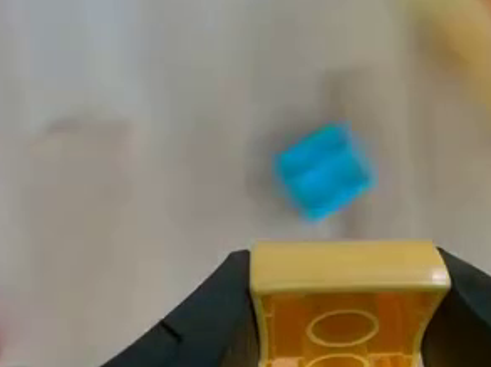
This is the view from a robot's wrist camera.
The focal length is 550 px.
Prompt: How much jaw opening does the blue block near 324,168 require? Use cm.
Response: 3.6

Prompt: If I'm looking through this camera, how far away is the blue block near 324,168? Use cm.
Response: 23.3

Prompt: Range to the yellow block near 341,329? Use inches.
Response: 3.7

